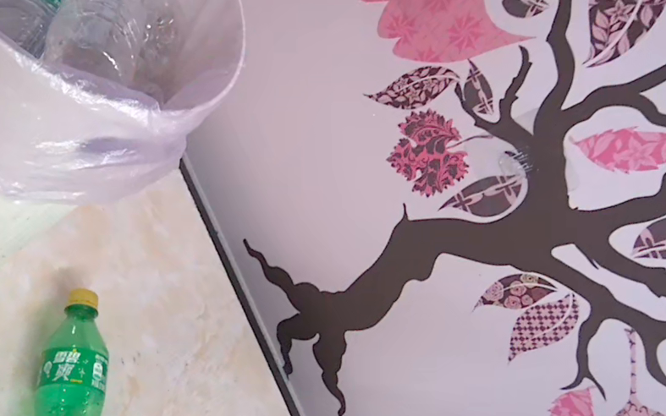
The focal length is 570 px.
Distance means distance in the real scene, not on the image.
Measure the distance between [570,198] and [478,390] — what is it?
0.218 meters

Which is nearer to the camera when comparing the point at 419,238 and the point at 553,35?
the point at 553,35

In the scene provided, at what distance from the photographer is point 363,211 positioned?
714 mm

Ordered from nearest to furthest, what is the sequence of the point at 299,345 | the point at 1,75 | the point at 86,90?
the point at 1,75
the point at 86,90
the point at 299,345

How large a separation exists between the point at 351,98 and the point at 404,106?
2.41 inches

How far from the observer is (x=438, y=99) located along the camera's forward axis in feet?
2.140

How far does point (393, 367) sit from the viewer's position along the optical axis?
732mm

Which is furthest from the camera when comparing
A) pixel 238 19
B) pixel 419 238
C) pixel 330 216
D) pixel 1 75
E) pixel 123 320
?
pixel 330 216

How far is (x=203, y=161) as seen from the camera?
2.664ft

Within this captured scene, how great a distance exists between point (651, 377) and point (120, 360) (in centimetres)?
49.7

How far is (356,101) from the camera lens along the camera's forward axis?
692 mm

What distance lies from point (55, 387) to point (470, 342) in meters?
0.448

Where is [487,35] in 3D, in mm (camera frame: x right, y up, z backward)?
(139, 157, -622)

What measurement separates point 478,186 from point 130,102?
44.8 cm

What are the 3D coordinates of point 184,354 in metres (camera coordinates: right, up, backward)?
(-0.169, -0.156, -0.621)

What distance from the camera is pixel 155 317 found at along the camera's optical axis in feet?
1.993

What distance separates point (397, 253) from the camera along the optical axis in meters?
0.704

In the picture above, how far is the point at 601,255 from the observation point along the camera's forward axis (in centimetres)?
61.5

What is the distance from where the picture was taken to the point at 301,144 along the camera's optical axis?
73.4cm

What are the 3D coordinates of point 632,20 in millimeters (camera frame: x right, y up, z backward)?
(239, 148, -573)

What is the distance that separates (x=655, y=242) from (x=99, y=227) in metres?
0.527

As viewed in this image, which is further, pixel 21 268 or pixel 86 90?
pixel 21 268

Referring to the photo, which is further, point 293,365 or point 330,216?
point 293,365
